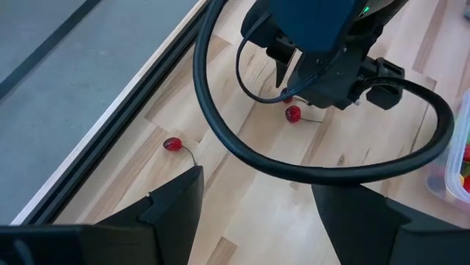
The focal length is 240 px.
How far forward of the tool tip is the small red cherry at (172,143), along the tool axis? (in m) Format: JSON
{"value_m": 0.19}
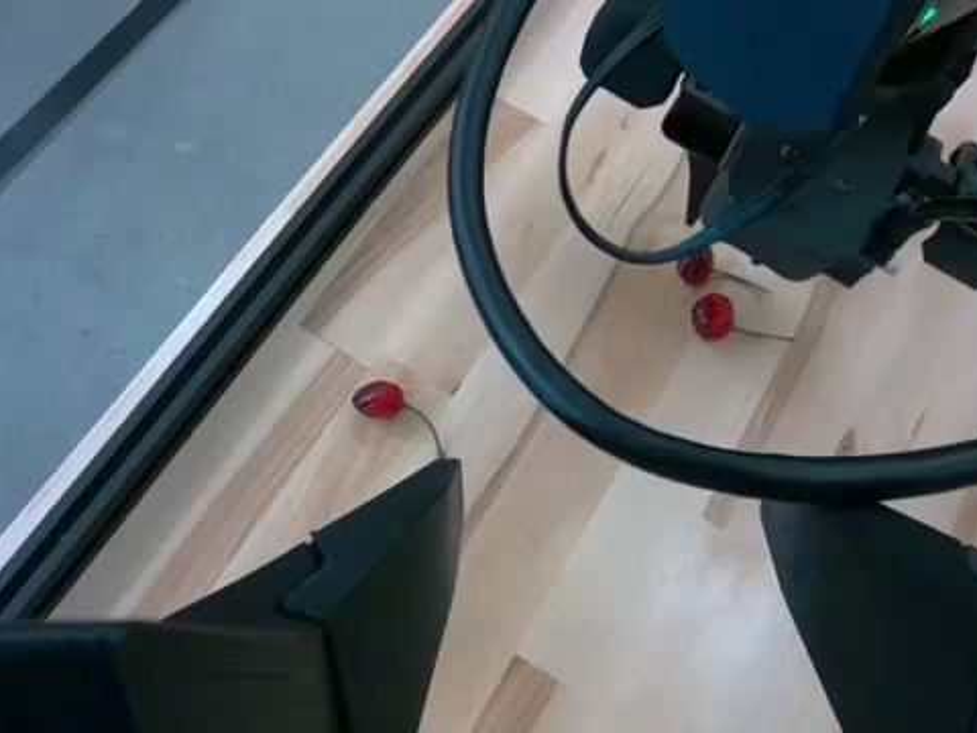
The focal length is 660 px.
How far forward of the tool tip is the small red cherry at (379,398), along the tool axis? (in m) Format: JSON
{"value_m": 0.19}
